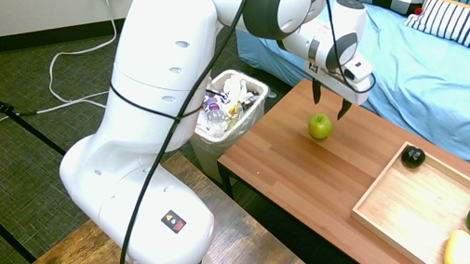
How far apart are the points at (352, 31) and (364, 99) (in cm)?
20.7
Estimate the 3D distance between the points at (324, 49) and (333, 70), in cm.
5.5
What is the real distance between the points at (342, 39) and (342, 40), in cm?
0.4
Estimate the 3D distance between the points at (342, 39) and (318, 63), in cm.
7.2
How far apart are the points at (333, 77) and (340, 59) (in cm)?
18.2
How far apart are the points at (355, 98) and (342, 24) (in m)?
0.225
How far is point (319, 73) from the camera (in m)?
1.010
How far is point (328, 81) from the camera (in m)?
0.999
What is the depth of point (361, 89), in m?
0.914
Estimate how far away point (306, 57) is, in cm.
82.4
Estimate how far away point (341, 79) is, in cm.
96.0
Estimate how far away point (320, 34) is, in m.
0.799
